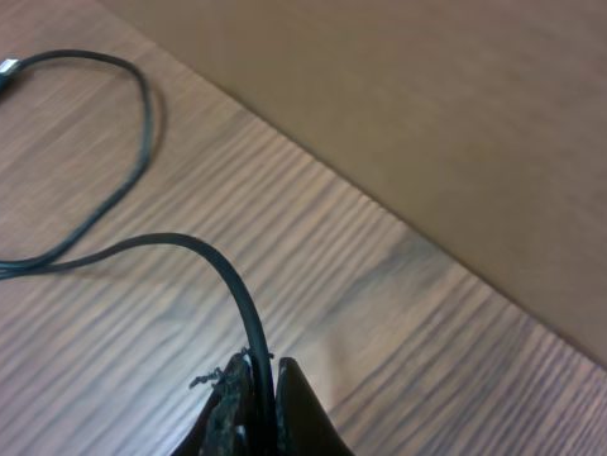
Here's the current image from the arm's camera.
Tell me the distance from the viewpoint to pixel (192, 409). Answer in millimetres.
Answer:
The depth is 189 millimetres.
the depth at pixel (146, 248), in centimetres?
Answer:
It's roughly 22.0 centimetres from the lens.
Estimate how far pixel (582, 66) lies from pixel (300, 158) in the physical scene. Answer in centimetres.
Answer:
Looks like 15.2 centimetres.
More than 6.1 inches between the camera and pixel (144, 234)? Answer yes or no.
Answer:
yes
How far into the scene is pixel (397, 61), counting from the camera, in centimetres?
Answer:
Somewhere near 14.5 centimetres.
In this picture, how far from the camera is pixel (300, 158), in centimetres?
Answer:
Approximately 24.1 centimetres.
